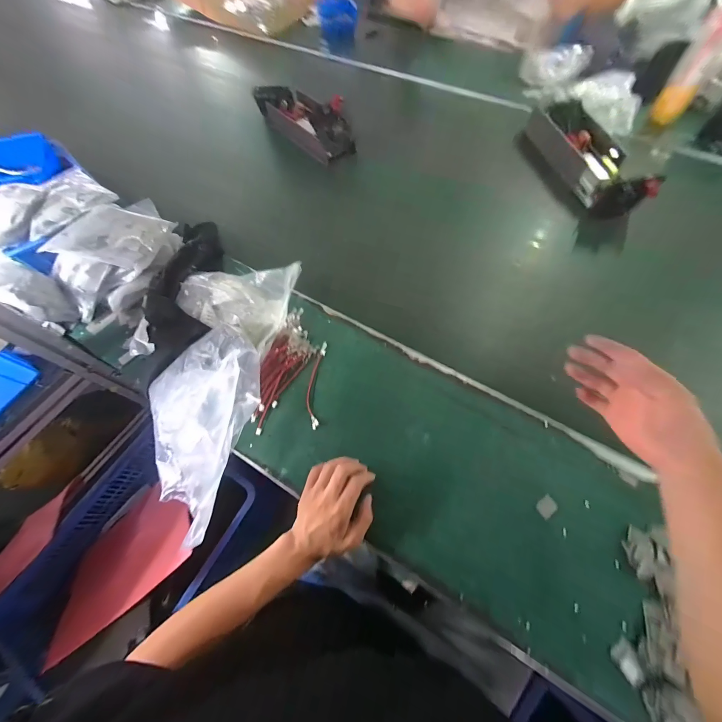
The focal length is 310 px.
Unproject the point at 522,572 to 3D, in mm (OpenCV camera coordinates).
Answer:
(209, 274, 407)

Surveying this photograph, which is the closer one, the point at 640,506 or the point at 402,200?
the point at 640,506

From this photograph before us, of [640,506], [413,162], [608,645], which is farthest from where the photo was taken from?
[413,162]

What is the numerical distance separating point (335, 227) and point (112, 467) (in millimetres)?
967

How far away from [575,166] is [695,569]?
801 mm

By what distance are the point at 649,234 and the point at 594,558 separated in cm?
120.3

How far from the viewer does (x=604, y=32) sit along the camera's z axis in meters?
0.82

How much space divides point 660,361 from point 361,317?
1079 millimetres

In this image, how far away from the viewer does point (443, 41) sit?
1058 mm

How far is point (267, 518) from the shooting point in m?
0.85

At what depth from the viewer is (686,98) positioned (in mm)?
742

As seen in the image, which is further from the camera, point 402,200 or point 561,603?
point 402,200

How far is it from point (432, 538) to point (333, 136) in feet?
2.79

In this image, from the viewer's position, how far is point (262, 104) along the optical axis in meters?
0.80

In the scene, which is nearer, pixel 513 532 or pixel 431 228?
pixel 513 532

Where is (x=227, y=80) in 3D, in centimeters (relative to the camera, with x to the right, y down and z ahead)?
(-55.0, -115.3, 129.3)

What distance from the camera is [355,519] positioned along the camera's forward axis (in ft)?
1.36

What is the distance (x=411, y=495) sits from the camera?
19.59 inches

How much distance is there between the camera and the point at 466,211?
3.032ft

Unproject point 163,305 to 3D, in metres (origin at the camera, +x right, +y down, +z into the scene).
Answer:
(-0.313, -0.087, 0.500)

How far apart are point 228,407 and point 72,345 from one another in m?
0.35

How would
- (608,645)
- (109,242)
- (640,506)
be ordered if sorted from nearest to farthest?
(608,645), (640,506), (109,242)

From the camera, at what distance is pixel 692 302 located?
1015 millimetres
